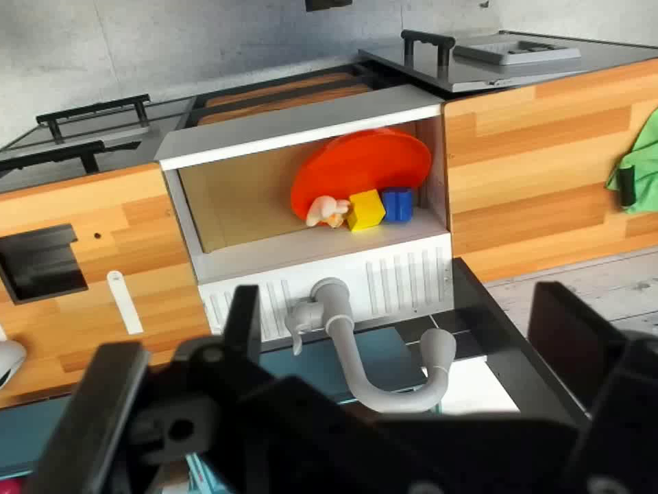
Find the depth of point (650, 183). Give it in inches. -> Around 26.4 inches.
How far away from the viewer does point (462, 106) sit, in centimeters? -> Around 59.3 centimeters.
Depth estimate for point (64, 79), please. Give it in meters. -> Around 1.054 meters.
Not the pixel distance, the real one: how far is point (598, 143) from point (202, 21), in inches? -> Around 31.4 inches.
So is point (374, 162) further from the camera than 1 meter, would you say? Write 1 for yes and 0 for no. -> 0
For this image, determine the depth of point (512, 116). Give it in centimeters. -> Around 60.2 centimeters.
